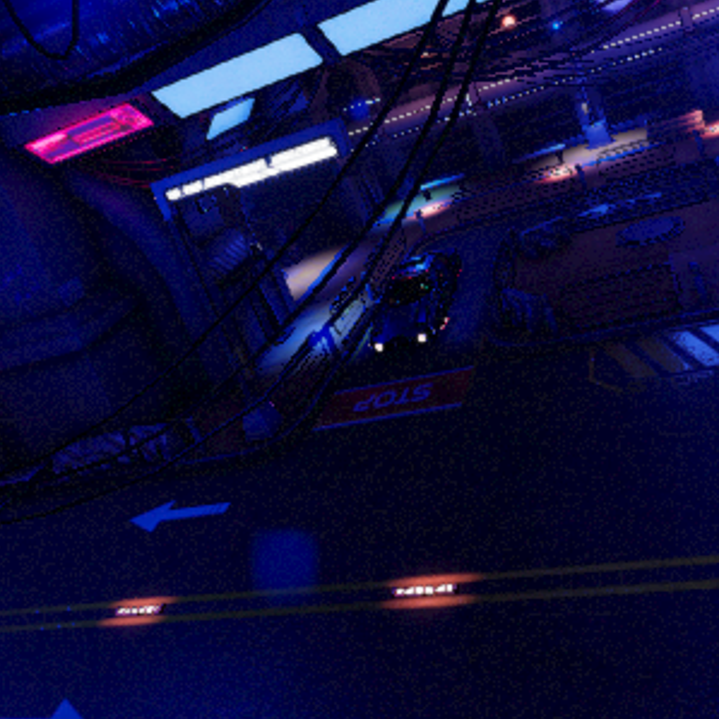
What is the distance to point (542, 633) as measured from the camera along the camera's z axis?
1238 centimetres

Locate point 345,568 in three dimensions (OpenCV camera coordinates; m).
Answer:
(-0.29, 3.68, 15.39)

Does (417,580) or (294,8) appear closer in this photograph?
(417,580)

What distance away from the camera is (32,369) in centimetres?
2323

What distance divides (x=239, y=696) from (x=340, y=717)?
2010mm

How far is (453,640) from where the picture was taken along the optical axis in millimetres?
12901

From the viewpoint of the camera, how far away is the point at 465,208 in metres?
33.6

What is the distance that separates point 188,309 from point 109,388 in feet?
10.6

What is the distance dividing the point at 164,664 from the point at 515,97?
95.5 feet

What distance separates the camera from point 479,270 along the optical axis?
26609 mm

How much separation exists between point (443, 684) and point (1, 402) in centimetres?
1808

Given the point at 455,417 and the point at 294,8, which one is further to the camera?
the point at 455,417

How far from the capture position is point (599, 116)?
115 ft

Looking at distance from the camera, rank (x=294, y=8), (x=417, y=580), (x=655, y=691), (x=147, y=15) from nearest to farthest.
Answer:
(x=655, y=691), (x=417, y=580), (x=294, y=8), (x=147, y=15)

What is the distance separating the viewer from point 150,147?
23475 mm

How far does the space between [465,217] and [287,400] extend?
45.2ft

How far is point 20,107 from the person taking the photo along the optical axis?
14.0 ft

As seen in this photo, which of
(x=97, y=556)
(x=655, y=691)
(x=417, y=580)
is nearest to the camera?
(x=655, y=691)

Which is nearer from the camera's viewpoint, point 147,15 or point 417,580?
point 417,580

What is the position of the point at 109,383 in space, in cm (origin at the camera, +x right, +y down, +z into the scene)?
(-736, 50, 2303)

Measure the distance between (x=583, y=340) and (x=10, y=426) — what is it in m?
17.8

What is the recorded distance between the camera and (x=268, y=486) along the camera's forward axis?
19.1 metres

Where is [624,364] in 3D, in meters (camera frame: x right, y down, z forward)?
(5.97, -0.06, 17.89)
